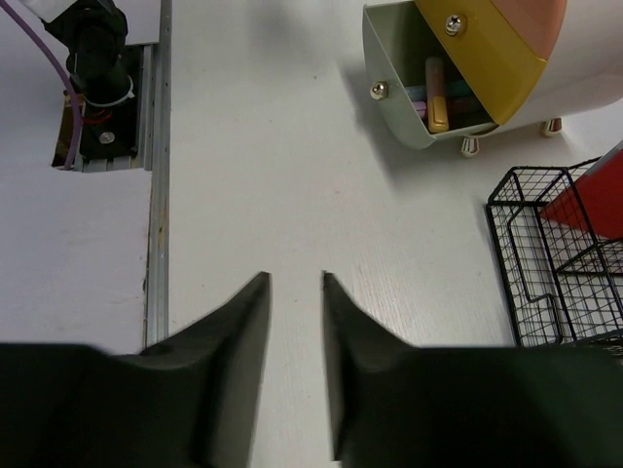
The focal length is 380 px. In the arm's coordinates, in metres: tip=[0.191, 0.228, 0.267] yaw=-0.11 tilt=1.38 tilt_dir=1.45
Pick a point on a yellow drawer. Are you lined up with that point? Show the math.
Yellow drawer: at (502, 70)
Spot straight below the gripper: (294, 379)
Offset right in the image ≈ 0.195 m
Offset up in the image ≈ 0.263 m
Image right, in the arm's axes = (cos(yaw), sin(yaw)) = (cos(-0.11), sin(-0.11)) = (0.994, -0.110)
Image up, in the arm's axes = (-sin(yaw), cos(yaw)) = (0.110, 0.994)
Move = offset right * image right + offset up * image up = 0.195 * (0.994, -0.110) + 0.263 * (0.110, 0.994) = (0.223, 0.240) m
Goal = tip + move = (0.191, 0.228) + (0.223, 0.240) = (0.414, 0.468) m
Distance to move = sqrt(0.223^2 + 0.240^2) = 0.328 m
Lined up (within 0.02 m)? 0.328 >= 0.02, so no
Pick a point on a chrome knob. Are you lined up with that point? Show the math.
Chrome knob: at (380, 92)
Spot straight below the gripper: (294, 379)
Offset right in the image ≈ 0.095 m
Offset up in the image ≈ 0.320 m
Image right, in the arm's axes = (cos(yaw), sin(yaw)) = (cos(-0.11), sin(-0.11)) = (0.994, -0.110)
Image up, in the arm's axes = (-sin(yaw), cos(yaw)) = (0.110, 0.994)
Move = offset right * image right + offset up * image up = 0.095 * (0.994, -0.110) + 0.320 * (0.110, 0.994) = (0.130, 0.308) m
Goal = tip + move = (0.191, 0.228) + (0.130, 0.308) = (0.321, 0.536) m
Distance to move = sqrt(0.130^2 + 0.308^2) = 0.334 m
Lined up (within 0.02 m)? 0.334 >= 0.02, so no
